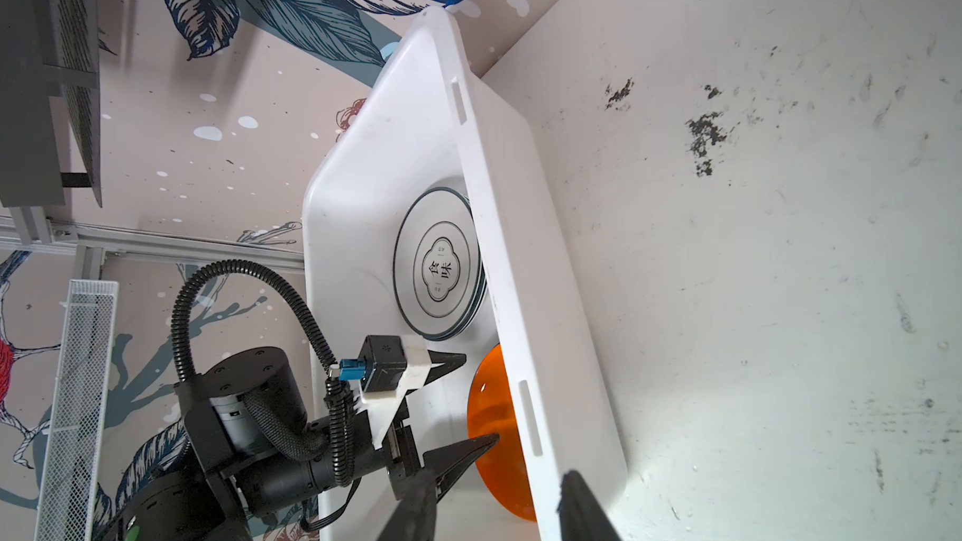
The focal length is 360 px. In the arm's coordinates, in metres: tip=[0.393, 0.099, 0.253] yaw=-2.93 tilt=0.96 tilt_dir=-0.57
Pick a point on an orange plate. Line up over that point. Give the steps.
Orange plate: at (489, 403)
Going straight down, the gripper lands at: (725, 395)
Gap right in the image: about -0.215 m
Gap up in the image: about -0.024 m
Image right, in the arm's axes = (cos(yaw), sin(yaw)) = (cos(-2.93), sin(-2.93)) = (-0.978, -0.210)
Image up, in the arm's axes = (-sin(yaw), cos(yaw)) = (0.210, -0.978)
Move = gap right * image right + gap up * image up = -0.215 * (-0.978, -0.210) + (-0.024) * (0.210, -0.978) = (0.205, 0.069) m
New position = tip + move = (0.393, 0.099) + (0.205, 0.069) = (0.598, 0.168) m
Distance to move = sqrt(0.205^2 + 0.069^2) = 0.216 m
Lined up to begin with (within 0.02 m)? 0.216 >= 0.02, so no
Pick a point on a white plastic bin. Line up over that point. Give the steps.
White plastic bin: at (433, 129)
Going straight down, the gripper lands at: (725, 395)
Gap right in the image: about -0.249 m
Gap up in the image: about 0.263 m
Image right, in the arm's axes = (cos(yaw), sin(yaw)) = (cos(-2.93), sin(-2.93)) = (-0.978, -0.210)
Image up, in the arm's axes = (-sin(yaw), cos(yaw)) = (0.210, -0.978)
Move = gap right * image right + gap up * image up = -0.249 * (-0.978, -0.210) + 0.263 * (0.210, -0.978) = (0.299, -0.205) m
New position = tip + move = (0.393, 0.099) + (0.299, -0.205) = (0.692, -0.106) m
Distance to move = sqrt(0.299^2 + (-0.205)^2) = 0.363 m
Lined up to begin with (within 0.02 m)? 0.363 >= 0.02, so no
